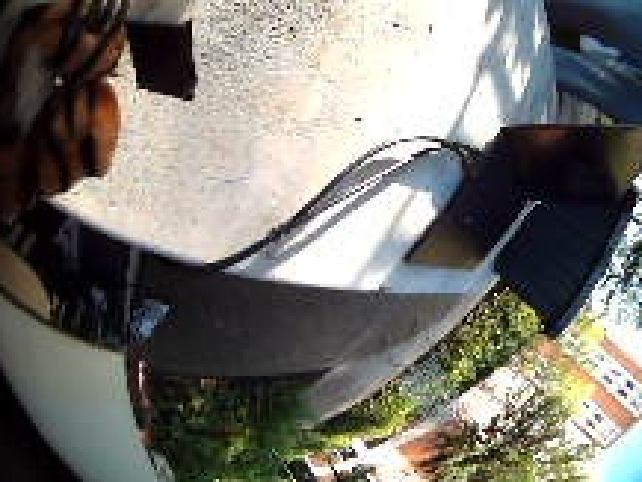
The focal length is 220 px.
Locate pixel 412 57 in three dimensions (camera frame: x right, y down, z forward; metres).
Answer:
(0.072, -0.149, 0.133)

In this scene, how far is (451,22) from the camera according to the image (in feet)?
0.374

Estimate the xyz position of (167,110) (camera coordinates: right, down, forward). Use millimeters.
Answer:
(-104, -74, 114)

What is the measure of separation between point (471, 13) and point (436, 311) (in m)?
2.675

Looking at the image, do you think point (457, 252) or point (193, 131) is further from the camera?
point (457, 252)

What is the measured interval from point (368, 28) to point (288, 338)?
1.502 meters

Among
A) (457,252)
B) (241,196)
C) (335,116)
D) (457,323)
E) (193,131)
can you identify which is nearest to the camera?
(193,131)

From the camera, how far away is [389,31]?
4.47 inches

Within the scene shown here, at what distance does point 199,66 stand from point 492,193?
1.377 feet

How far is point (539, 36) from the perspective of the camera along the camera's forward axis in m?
0.139

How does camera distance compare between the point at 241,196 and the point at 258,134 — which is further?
the point at 241,196

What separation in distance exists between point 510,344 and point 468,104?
4.685m

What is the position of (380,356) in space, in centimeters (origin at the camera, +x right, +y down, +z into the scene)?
(61.6, 135.2, 245.5)

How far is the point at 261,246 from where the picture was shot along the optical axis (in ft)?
0.649

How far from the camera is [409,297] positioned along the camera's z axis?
1.699 m

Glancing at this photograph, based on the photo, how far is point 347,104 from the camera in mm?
149

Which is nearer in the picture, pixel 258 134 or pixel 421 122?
pixel 258 134

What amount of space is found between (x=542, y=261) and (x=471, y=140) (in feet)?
1.794

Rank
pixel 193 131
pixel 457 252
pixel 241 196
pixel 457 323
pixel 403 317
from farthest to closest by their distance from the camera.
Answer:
pixel 457 323, pixel 403 317, pixel 457 252, pixel 241 196, pixel 193 131

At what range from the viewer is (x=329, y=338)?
5.253 ft

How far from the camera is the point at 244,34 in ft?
0.316

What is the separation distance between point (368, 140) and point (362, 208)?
78 mm

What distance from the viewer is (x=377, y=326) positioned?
71.14 inches
